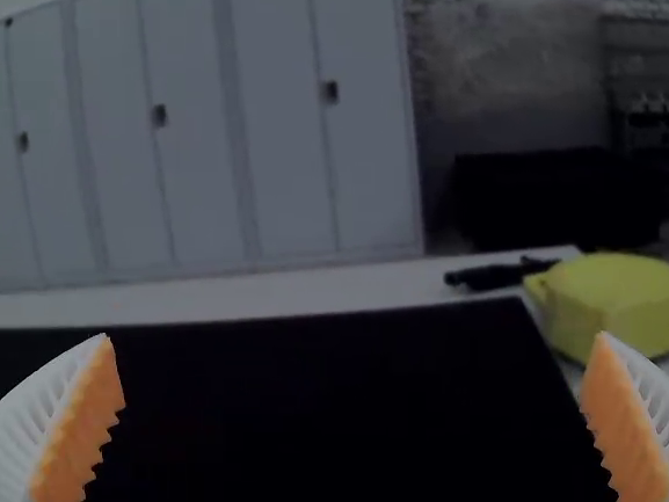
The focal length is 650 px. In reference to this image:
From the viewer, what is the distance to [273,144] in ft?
11.123

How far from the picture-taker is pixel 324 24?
3.171 m

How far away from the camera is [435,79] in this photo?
3572 millimetres

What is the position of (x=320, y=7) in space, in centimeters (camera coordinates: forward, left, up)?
(314.1, 7.6, 127.2)

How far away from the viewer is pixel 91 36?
3230 mm

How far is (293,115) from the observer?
3333 millimetres

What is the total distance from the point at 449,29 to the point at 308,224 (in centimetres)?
139.3

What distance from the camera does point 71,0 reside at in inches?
124.78

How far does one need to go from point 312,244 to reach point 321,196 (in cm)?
27.4

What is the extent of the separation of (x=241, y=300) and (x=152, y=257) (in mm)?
2741

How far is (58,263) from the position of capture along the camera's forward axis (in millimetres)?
3673

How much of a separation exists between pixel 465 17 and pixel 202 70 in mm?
1531

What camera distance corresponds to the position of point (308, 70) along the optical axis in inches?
128.00

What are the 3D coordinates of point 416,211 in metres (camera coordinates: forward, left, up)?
(3.461, -0.445, 0.213)

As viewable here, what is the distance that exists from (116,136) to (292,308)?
280.6 centimetres

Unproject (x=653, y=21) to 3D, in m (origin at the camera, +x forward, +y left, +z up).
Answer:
(3.355, -2.029, 1.469)

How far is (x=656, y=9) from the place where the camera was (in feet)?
10.901

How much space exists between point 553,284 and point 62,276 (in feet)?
11.678
